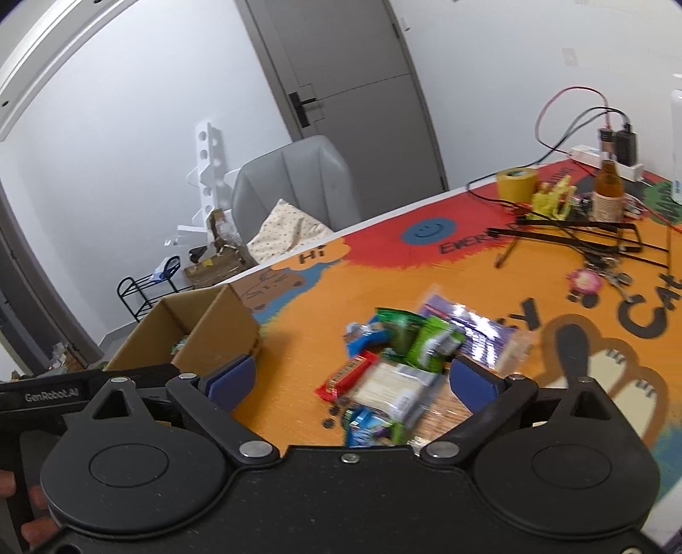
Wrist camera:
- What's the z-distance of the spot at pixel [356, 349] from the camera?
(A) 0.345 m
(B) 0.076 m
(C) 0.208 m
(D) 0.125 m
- A
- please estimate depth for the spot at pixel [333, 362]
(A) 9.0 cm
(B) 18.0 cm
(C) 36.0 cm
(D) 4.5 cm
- C
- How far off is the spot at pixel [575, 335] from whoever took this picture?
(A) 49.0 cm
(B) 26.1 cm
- B
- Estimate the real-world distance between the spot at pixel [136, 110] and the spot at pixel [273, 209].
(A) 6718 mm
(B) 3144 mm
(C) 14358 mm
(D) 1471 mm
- D
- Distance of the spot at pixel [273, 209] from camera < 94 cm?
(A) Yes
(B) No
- B
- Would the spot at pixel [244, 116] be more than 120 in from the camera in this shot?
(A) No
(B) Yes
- A
